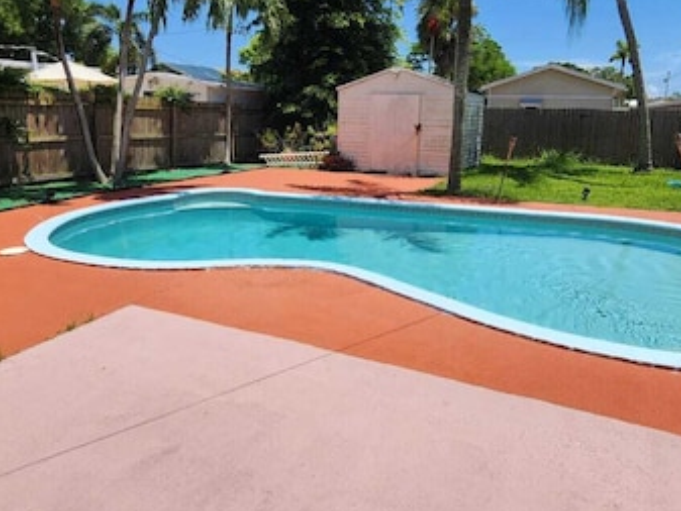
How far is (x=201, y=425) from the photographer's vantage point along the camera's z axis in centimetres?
311

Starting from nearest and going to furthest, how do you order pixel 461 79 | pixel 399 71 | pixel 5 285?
pixel 5 285 → pixel 461 79 → pixel 399 71

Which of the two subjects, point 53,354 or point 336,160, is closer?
point 53,354

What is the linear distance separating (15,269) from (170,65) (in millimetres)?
37060

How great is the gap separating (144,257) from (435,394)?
19.1 ft

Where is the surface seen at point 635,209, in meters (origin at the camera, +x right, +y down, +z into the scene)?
(5.48, -0.91, 10.19)

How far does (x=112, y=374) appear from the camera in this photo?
368 centimetres

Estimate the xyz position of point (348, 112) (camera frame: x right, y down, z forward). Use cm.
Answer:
(24, -419, 1561)

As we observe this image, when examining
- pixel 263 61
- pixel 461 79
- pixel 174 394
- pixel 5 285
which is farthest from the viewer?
pixel 263 61

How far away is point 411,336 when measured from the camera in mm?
4441

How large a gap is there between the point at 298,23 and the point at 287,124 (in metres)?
3.71

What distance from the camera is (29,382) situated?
357 centimetres

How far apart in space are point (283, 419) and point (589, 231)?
25.3ft

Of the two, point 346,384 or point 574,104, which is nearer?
point 346,384

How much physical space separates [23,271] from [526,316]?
5.40 metres

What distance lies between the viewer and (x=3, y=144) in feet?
37.2

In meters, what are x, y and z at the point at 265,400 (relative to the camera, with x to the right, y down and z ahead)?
(-0.43, 0.83, 3.36)

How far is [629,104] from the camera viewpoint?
26.5m

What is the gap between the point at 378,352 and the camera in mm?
4138

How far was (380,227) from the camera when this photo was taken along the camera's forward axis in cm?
1033

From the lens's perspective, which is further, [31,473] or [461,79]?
[461,79]

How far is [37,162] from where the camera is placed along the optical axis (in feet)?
39.8

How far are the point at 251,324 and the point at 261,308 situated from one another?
384 millimetres
